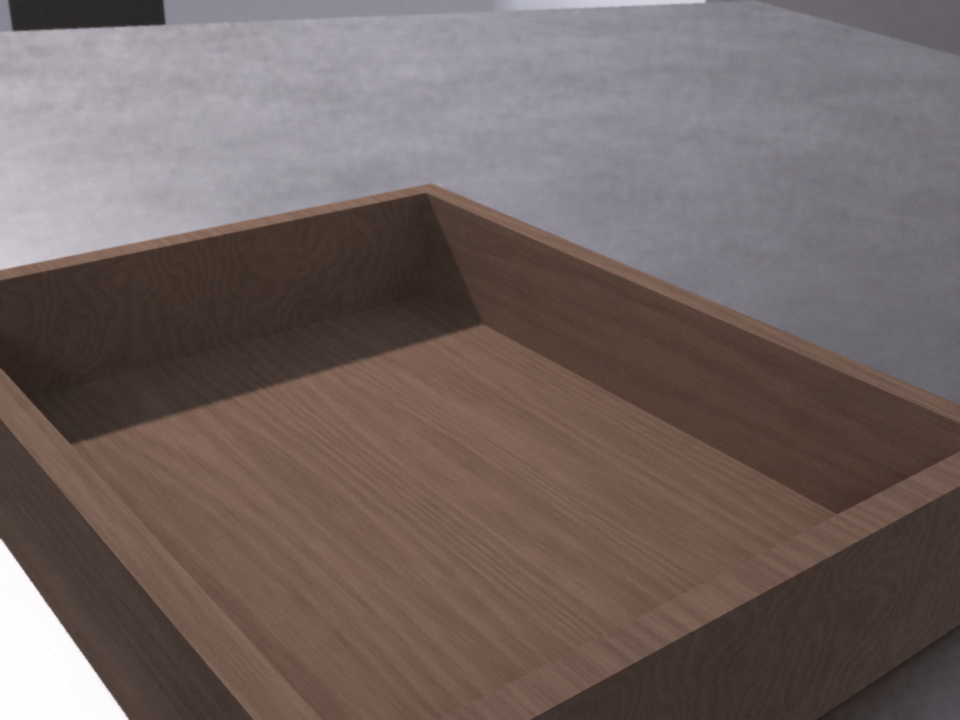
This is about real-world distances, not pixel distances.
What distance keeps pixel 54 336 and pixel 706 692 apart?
0.619ft

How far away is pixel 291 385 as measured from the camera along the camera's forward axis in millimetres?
302

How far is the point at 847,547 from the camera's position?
185mm

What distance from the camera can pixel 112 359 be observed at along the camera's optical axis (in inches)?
11.90

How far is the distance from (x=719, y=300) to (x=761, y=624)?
203mm

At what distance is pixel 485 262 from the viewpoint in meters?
0.331

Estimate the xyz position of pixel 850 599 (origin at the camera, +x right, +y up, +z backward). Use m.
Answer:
(0.060, -0.039, -0.192)

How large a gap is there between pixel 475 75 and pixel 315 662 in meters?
0.503

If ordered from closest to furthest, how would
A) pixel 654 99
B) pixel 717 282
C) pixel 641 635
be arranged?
pixel 641 635, pixel 717 282, pixel 654 99

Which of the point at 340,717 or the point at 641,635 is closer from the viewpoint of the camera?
the point at 641,635

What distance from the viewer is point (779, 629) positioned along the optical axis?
0.180 metres

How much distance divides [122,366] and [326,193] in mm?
171

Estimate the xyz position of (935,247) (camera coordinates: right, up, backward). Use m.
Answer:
(0.161, 0.040, -0.417)

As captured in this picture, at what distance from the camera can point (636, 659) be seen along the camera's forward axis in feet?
0.522

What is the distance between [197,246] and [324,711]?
0.149m

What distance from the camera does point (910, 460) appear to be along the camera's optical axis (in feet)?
0.767

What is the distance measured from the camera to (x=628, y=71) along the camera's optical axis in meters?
0.679

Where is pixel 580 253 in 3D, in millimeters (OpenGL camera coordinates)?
(26, 27, -302)

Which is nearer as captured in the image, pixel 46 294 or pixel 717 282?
pixel 46 294

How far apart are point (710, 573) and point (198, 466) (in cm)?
11.4

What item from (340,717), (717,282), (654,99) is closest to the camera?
(340,717)

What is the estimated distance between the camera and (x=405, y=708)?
0.641 feet
